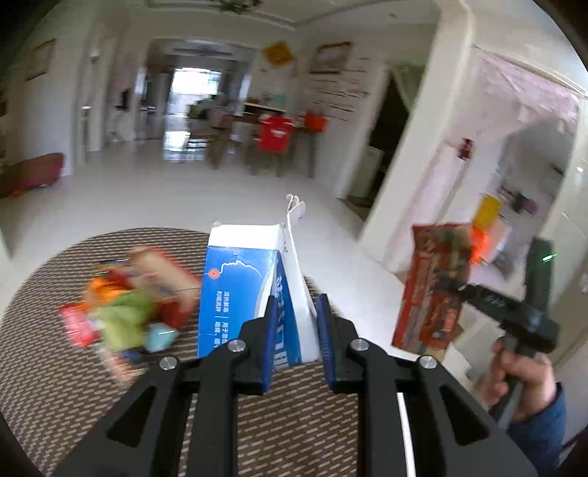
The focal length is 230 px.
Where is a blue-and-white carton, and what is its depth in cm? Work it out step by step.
Location: (252, 262)
Edges: (201, 290), (304, 280)
Apparent size = √((304 - 201)² + (290 - 280)²) = 103 px
Real size ≈ 6.1 cm
Depth = focal length × real size / apparent size = 230 × 6.1 / 103 = 13.6 cm
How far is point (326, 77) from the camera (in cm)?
291.2
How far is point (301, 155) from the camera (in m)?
3.642
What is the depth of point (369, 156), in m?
2.863
